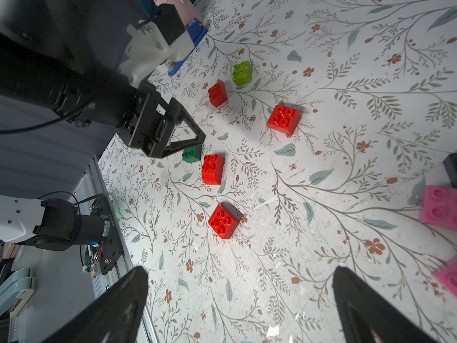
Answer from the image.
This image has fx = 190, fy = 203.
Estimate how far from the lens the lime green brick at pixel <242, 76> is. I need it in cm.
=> 36.0
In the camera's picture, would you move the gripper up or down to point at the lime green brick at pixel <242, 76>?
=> up
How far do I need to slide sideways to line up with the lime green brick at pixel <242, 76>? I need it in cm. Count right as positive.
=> -0.3
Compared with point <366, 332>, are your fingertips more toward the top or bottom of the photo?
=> top
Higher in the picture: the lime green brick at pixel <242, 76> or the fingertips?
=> the lime green brick at pixel <242, 76>
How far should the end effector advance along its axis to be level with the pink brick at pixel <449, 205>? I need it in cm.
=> 7.4
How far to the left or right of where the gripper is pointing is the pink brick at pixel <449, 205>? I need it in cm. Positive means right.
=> 17.8
